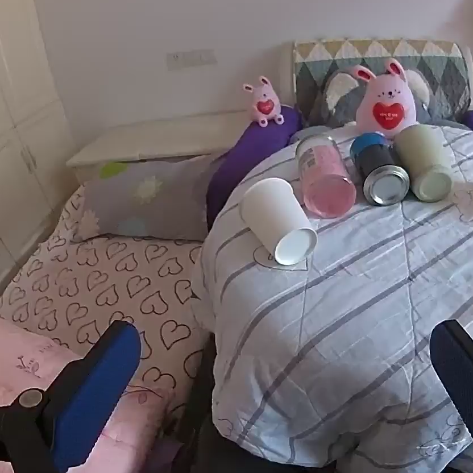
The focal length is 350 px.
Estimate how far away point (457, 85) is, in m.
1.104
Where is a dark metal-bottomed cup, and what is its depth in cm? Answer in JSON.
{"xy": [378, 175], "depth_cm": 44.0}
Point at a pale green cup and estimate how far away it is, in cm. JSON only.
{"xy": [424, 167], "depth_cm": 43.7}
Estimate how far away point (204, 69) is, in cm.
150.8
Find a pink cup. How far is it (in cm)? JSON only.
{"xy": [326, 183], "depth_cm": 43.3}
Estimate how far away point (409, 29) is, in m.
1.204
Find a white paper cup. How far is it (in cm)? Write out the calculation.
Pixel: (278, 220)
Edge pixels: (256, 183), (301, 268)
Size in pixels = √((301 - 256)² + (268 - 183)²) = 96 px
Actual size ≈ 11.1 cm
Distance = focal length × actual size / size in pixels = 350 × 11.1 / 96 = 40.5 cm
